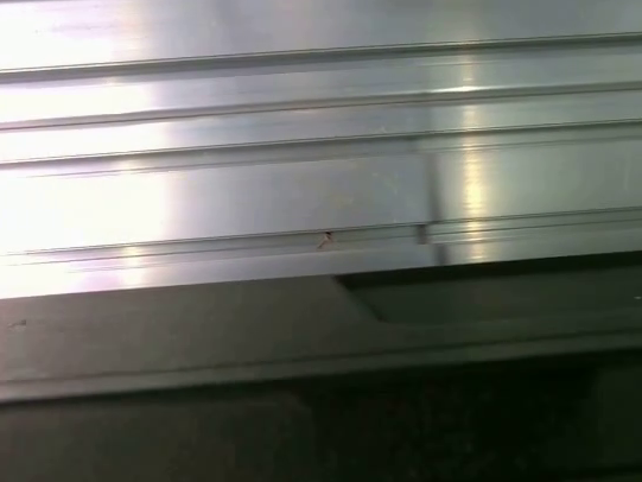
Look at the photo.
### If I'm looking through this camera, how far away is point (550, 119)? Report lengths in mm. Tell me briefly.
That's 212 millimetres.

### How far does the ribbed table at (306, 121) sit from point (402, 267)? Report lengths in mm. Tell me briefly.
It's about 80 millimetres.

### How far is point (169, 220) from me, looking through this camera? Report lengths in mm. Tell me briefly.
Roughly 213 millimetres.

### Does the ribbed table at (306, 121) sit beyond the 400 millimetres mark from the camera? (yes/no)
No.

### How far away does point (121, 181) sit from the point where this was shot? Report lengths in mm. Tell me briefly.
Approximately 212 millimetres.

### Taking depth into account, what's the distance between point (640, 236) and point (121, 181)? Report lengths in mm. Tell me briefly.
It's about 247 millimetres.

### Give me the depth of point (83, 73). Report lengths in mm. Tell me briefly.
The depth is 206 millimetres.

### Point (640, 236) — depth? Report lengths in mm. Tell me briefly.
About 224 millimetres.

